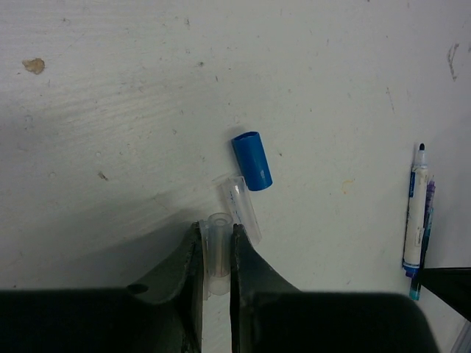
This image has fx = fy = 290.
Input: Is the gap between the fingertips and the white pen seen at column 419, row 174 smaller than 16 cm? (yes/no)
Output: no
Input: Estimate how much forward motion is left before the fingertips draw even with the blue cap seen at column 247, row 145. (Unit: centimeters)
Output: 3.6 cm
Input: how far sideways is the blue cap seen at column 247, row 145 from the tool tip
(Unit: centimeters)
Output: right 1.2 cm
